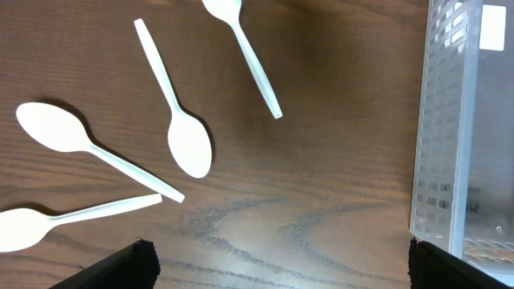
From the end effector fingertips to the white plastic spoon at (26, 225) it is 30.2 centimeters.
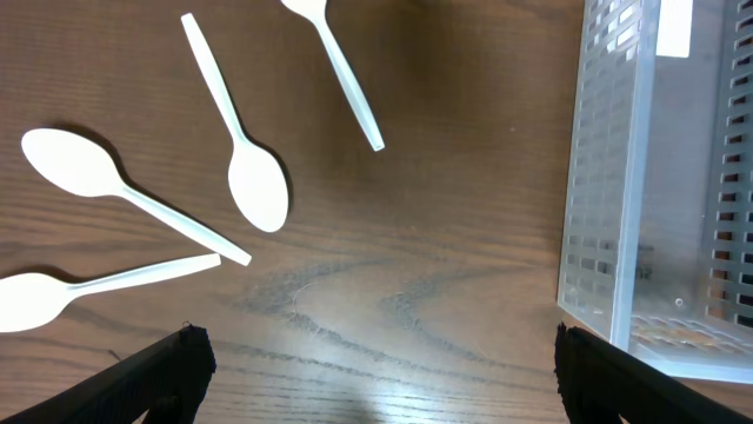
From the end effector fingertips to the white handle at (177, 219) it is 23.1 centimeters.
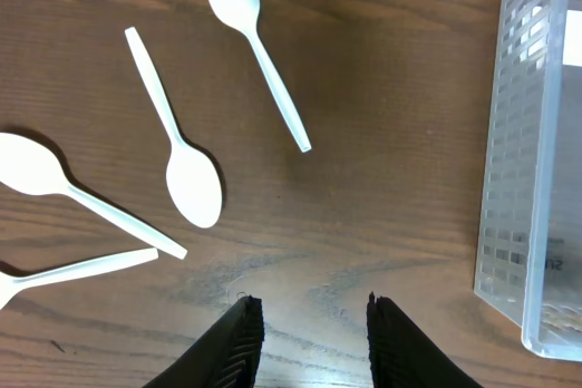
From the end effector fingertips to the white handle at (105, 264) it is 24.0 centimeters.
